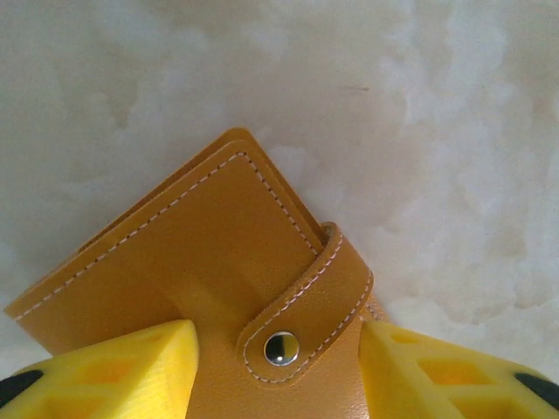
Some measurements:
[request] How far from the spot at pixel x=519, y=362 is the strap at x=310, y=301?
[reply] Around 12.8 centimeters.
[request] Quick one: the spot at pixel x=519, y=362 or the spot at pixel x=72, y=81, which is farther out from the camera?
[reply] The spot at pixel x=519, y=362 is deeper.
[request] What's the range from the camera to the strap at x=310, y=301?
[reply] 8.9 centimeters or so.
[request] Check if the spot at pixel x=261, y=51 is closer to camera than the spot at pixel x=522, y=350.
[reply] yes
[request] the depth at the spot at pixel x=481, y=223?
[reply] It's about 13.6 centimeters away.
[request] Depth of the spot at pixel x=361, y=36 from the viewer?
[reply] Its depth is about 11.2 centimeters.
[request] What's the depth of the spot at pixel x=251, y=32 in this frame?
[reply] Depth: 10.2 centimeters.
